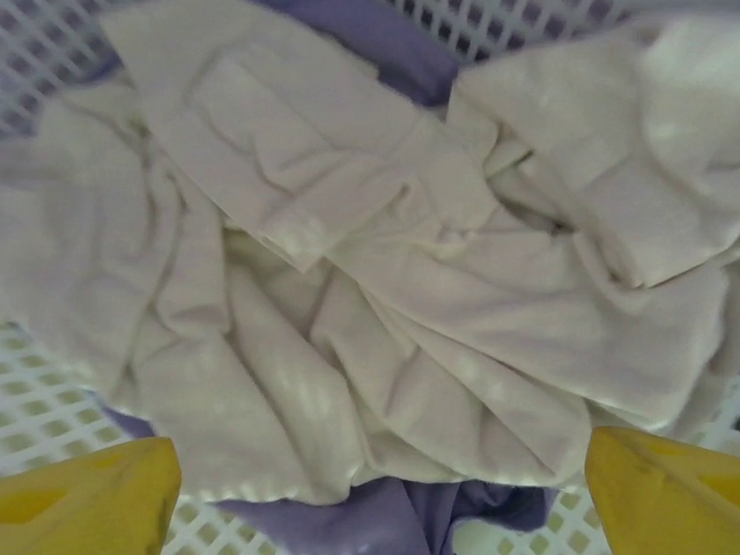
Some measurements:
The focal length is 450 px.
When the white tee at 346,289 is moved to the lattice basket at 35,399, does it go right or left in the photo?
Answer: left
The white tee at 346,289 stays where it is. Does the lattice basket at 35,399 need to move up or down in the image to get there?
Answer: up
